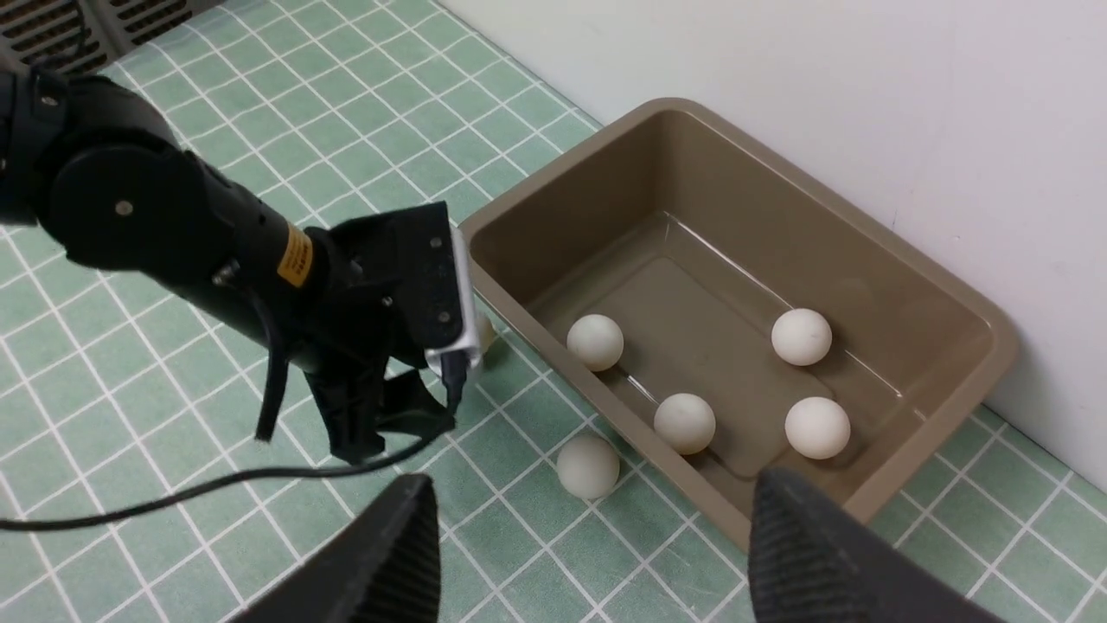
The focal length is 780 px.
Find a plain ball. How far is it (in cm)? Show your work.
Pixel: (816, 422)
Endpoints: (795, 450), (839, 406)
Span in pixels = √((839 − 795)² + (450 − 406)²) = 62 px
Physical span ≈ 4.0 cm
Depth = focal length × physical span / span in pixels = 780 × 4.0 / 62 = 50.3 cm
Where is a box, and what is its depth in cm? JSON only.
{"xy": [670, 232], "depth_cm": 62.8}
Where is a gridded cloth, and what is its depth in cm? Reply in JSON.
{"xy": [348, 100], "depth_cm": 71.5}
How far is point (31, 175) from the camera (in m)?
0.264
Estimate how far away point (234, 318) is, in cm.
33.9
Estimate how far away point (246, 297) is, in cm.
33.0
